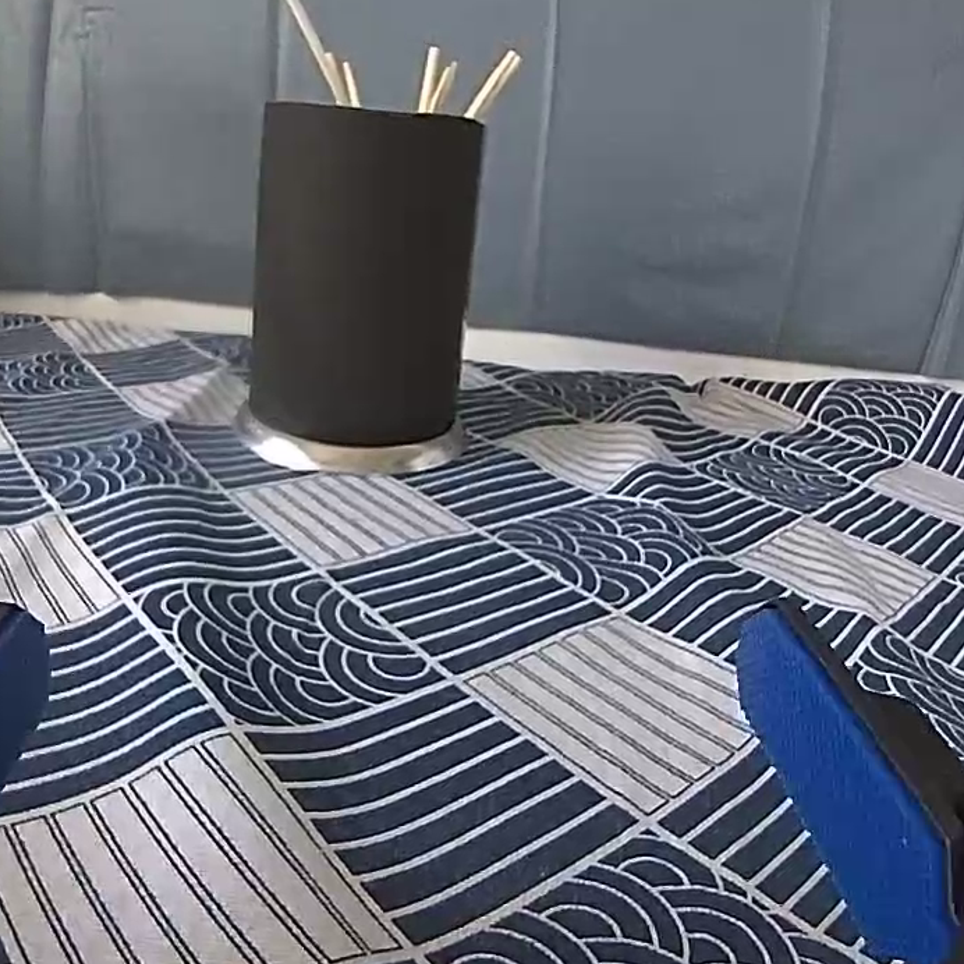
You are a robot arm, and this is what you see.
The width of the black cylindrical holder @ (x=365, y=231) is 0.097 m.
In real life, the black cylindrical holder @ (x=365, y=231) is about 0.157 m long.
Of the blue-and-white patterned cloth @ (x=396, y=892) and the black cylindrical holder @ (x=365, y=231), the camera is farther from the black cylindrical holder.
